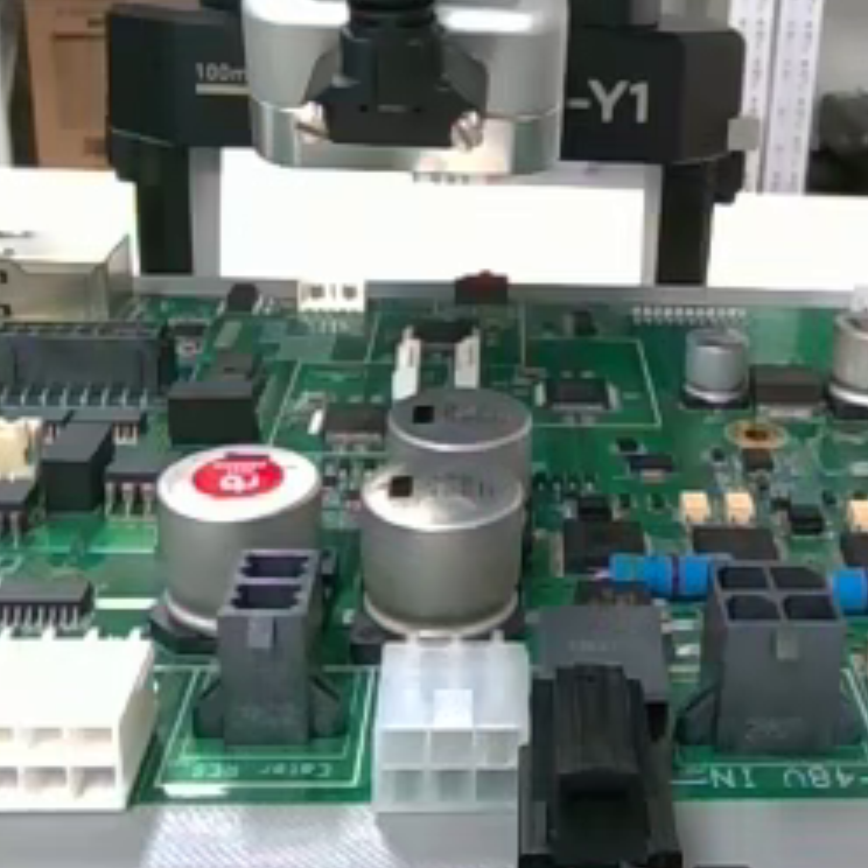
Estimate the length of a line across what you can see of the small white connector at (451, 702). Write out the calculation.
Physical size ~ 1.6 cm
Endpoints: (451, 642), (451, 806)
Size in the image = 806 - 642 = 164 px
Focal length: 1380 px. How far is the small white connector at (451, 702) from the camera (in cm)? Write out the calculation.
Depth = focal length * physical size / size in the image = 1380 * 1.6 / 164 = 13.5 cm
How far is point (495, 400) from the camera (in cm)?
19.2
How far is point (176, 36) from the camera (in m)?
0.250
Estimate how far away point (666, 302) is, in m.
0.277
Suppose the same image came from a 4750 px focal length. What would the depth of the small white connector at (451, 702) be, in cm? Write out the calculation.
Depth = focal length * physical size / size in the image = 4750 * 1.6 / 164 = 46.3 cm
